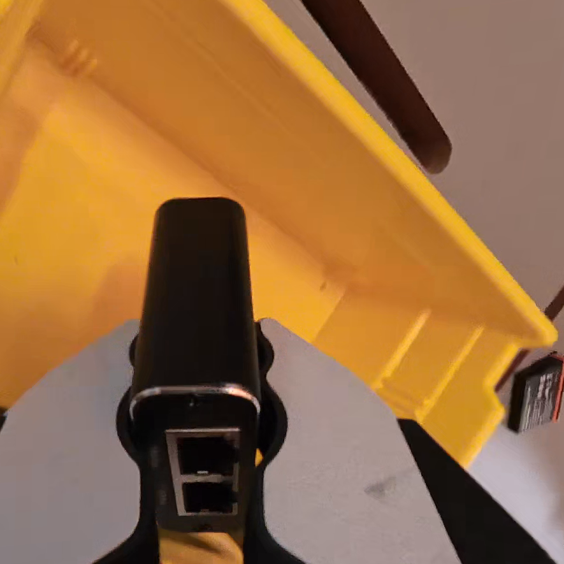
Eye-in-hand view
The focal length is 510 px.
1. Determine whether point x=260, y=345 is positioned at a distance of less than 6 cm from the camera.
No.
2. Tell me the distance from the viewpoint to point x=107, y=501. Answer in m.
0.069
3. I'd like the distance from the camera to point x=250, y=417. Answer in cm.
8.3
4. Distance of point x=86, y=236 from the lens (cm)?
20.5
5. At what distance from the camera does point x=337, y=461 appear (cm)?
8.3
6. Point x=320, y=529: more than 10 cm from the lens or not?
No.
